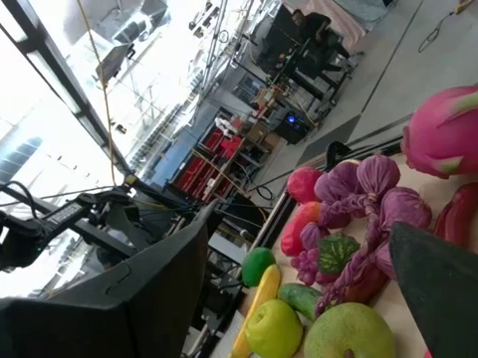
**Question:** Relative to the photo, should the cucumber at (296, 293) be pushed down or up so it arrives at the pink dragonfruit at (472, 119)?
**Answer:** up

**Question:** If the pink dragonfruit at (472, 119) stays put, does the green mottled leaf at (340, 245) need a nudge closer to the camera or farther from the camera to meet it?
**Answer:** closer

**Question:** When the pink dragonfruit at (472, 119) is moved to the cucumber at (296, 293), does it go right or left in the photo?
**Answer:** left

